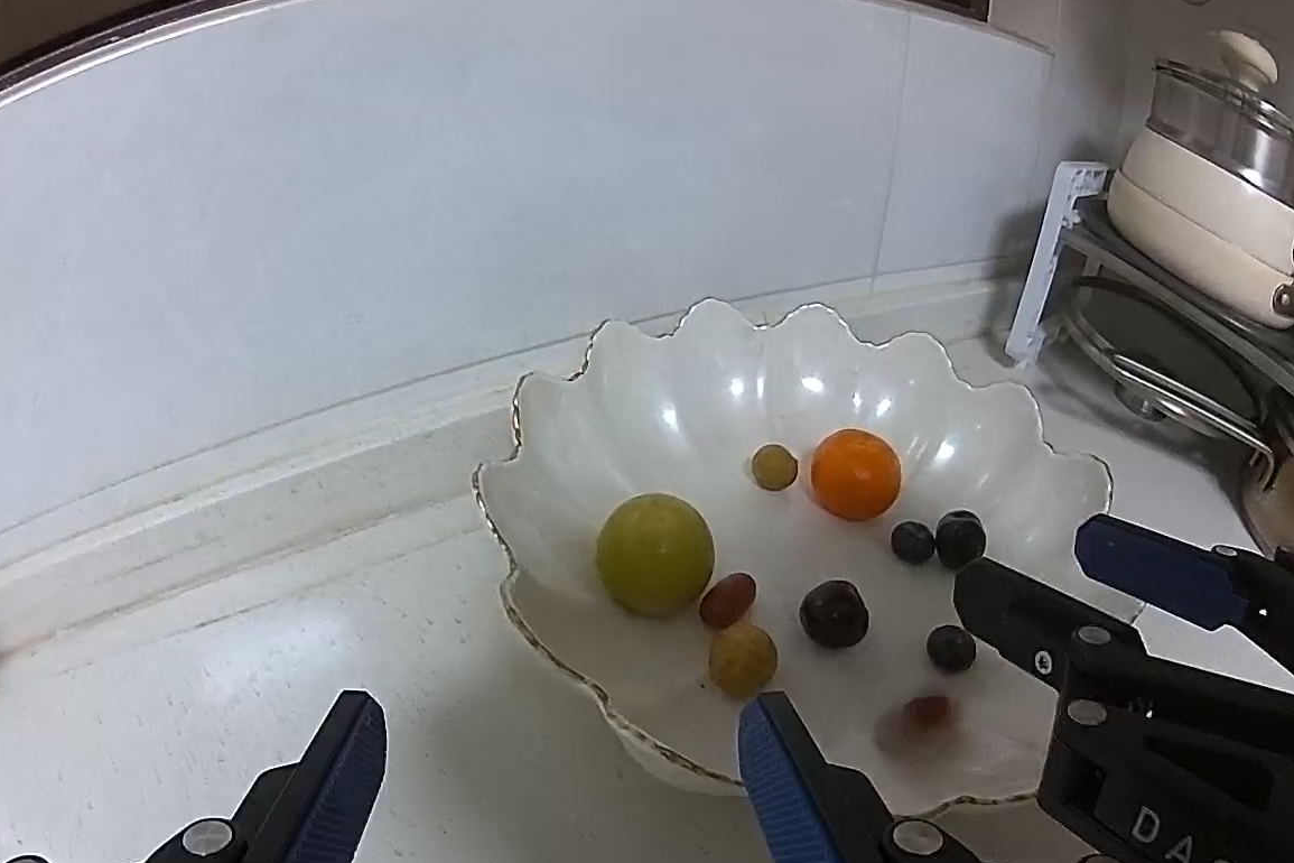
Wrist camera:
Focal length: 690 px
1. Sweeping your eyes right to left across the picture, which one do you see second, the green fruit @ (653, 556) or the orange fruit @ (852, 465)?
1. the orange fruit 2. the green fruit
2
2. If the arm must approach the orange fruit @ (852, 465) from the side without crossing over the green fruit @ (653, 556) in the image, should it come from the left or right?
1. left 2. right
2
